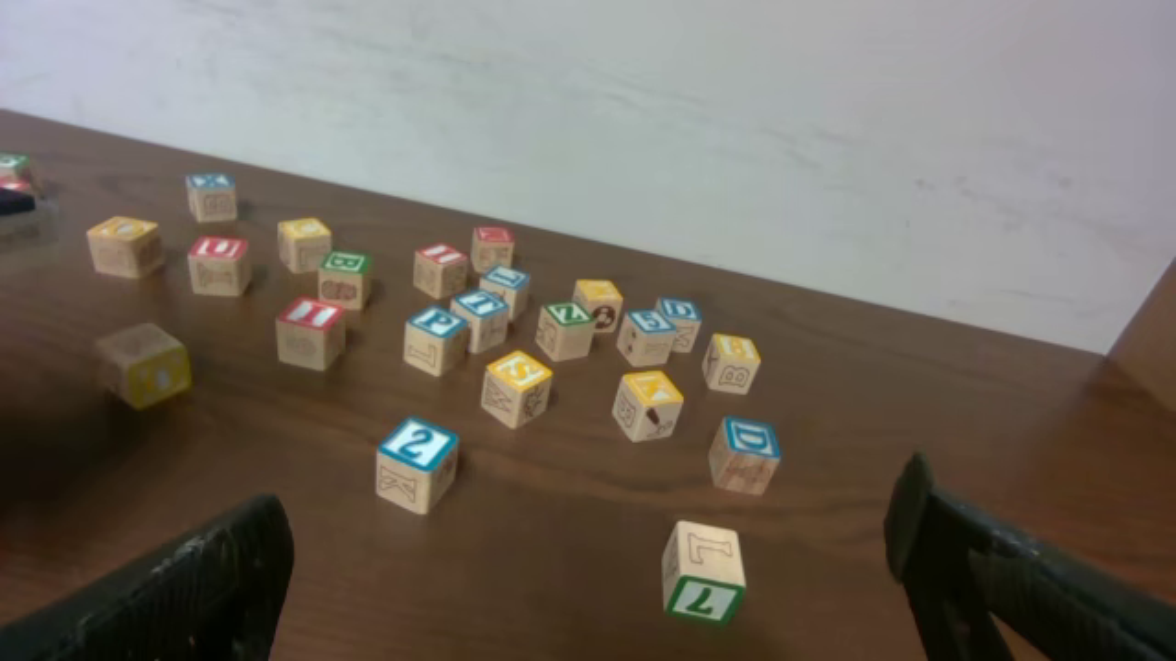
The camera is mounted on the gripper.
If the picture were mirrored top-to-bottom, would the yellow-faced cube at pixel 517,386 then sit nearer the bottom edge than the green-lettered cube at pixel 704,584?
yes
Sweeping across the picture rightward, which of the yellow-faced cube at pixel 517,386 or the green-lettered cube at pixel 704,584 gets touched last?
the green-lettered cube
To put a marker next to the yellow-faced cube at pixel 517,386 on the side nearest the green-lettered cube at pixel 704,584, should it go on the left or right of the yellow-faced cube at pixel 517,386 in the photo?
right
